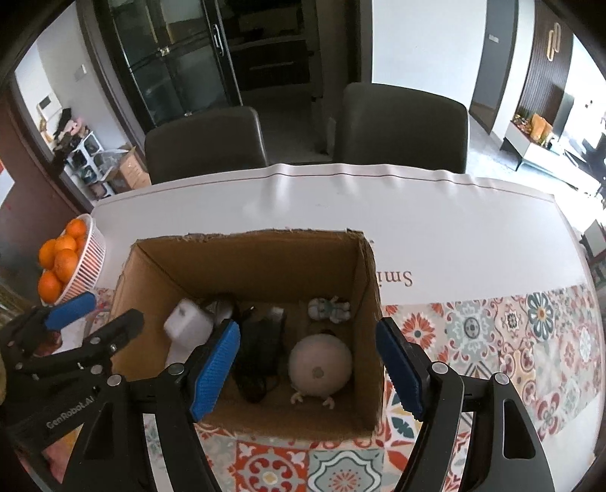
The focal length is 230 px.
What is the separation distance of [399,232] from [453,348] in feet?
0.644

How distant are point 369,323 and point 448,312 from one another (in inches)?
7.62

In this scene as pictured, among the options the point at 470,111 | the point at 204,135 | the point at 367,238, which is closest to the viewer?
the point at 367,238

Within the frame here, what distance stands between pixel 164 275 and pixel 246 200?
0.728 feet

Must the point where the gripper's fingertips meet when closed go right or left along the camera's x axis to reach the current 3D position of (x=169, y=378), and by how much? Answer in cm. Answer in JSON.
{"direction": "left", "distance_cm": 5.2}

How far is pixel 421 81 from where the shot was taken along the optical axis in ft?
2.668

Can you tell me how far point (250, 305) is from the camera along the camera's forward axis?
30.1cm

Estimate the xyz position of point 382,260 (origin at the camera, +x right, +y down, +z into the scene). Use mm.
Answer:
(111, 0, 327)

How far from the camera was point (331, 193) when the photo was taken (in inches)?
15.88

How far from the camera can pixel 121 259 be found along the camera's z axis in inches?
15.03

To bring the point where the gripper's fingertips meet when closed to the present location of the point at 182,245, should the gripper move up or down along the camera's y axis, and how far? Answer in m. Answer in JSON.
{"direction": "up", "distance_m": 0.051}

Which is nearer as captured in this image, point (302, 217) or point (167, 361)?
point (167, 361)

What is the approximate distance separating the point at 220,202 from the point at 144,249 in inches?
9.51

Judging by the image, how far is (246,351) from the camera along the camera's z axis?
0.243 meters

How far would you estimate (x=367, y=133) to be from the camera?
0.531m

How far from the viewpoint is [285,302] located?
11.70 inches

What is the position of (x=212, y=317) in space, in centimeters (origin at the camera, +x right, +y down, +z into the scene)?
(-11.3, 6.9, 25.9)

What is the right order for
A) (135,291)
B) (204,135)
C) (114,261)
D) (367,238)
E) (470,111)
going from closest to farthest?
(135,291)
(367,238)
(114,261)
(204,135)
(470,111)

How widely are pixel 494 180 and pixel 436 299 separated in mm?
382

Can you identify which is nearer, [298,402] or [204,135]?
[298,402]

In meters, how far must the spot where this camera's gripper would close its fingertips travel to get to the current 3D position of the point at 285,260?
0.091

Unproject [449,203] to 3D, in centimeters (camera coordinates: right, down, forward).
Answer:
(27.0, -10.7, 37.1)

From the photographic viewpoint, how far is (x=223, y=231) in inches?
15.08

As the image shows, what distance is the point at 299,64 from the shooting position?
2.073m

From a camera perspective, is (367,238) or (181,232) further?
(181,232)

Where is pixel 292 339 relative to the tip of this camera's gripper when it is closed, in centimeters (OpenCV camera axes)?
(-1.7, 5.9, 14.2)

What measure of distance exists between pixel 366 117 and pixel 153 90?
1.360m
